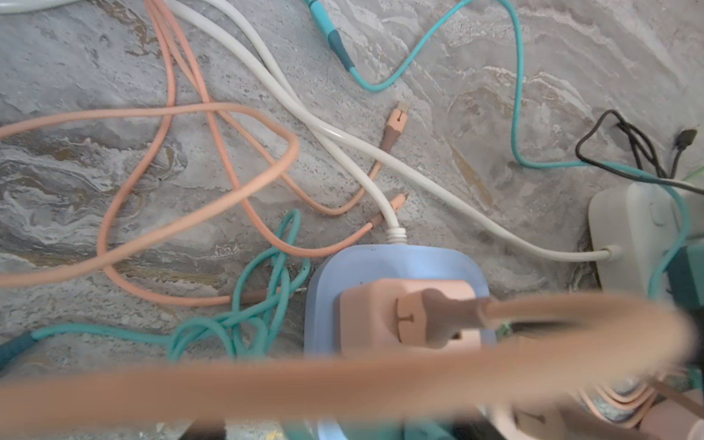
distance the surface at x=541, y=242 and the surface at x=530, y=115
(a) 4 centimeters
(b) 15 centimeters
(c) 6 centimeters
(d) 10 centimeters
d
Depth estimate for the surface at x=399, y=253, please.
(a) 16 centimeters
(b) 10 centimeters
(c) 24 centimeters
a
For the log: distance between the surface at x=399, y=253 and the surface at x=83, y=30?
(a) 12 centimeters
(b) 20 centimeters
(c) 7 centimeters
(d) 32 centimeters
b
